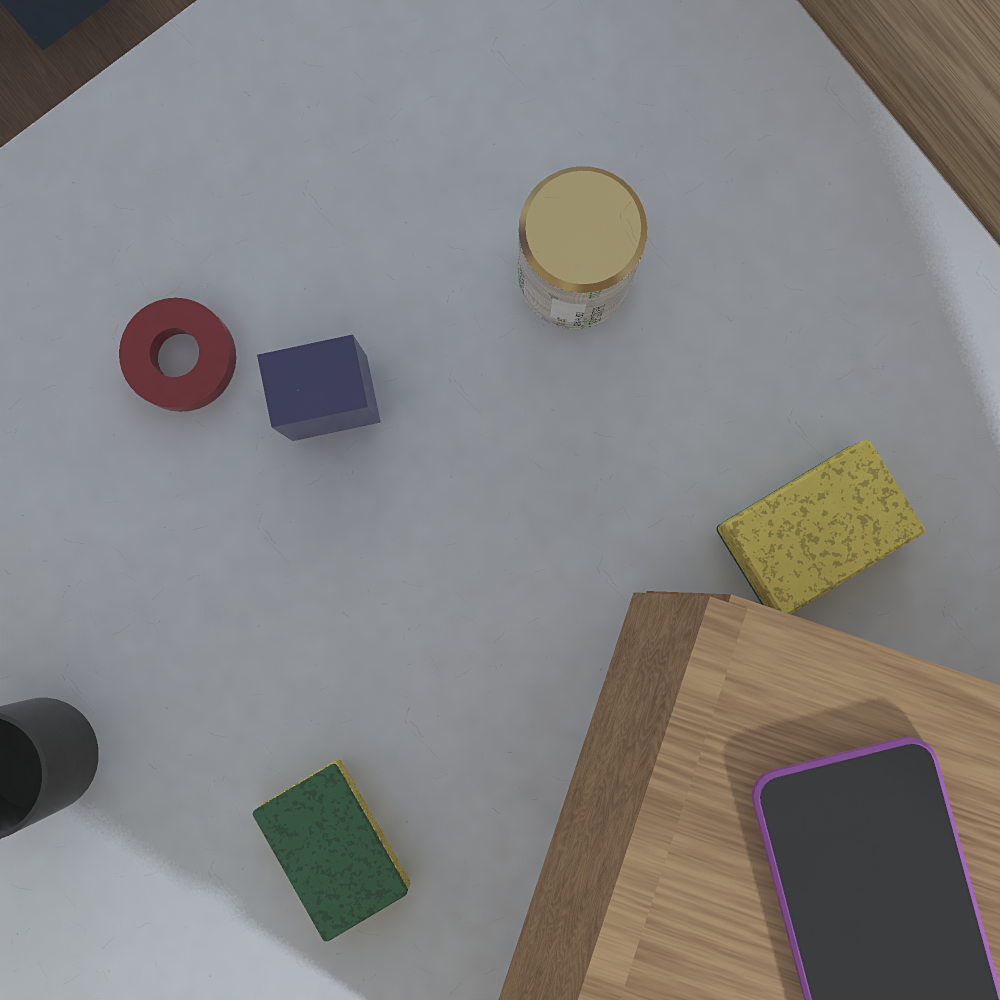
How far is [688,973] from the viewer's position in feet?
1.579

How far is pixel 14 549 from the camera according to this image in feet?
2.672

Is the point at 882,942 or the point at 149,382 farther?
the point at 149,382

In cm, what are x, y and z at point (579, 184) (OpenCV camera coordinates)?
(4.6, -18.1, 71.4)

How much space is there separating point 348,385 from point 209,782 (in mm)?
274

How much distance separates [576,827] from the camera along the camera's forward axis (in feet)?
2.234

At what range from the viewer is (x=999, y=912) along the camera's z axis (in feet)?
1.579

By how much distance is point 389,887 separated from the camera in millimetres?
771

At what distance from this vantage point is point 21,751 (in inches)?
31.55

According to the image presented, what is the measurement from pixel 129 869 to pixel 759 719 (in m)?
0.485

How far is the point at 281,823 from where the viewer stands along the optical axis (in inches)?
30.48

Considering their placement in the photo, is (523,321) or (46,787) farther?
(523,321)

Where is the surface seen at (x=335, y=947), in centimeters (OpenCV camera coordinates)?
(-10.5, 28.5, 79.5)

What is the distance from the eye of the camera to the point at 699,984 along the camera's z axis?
0.481 metres

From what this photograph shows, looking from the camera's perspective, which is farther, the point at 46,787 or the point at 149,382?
the point at 149,382

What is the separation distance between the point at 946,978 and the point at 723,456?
0.401 m
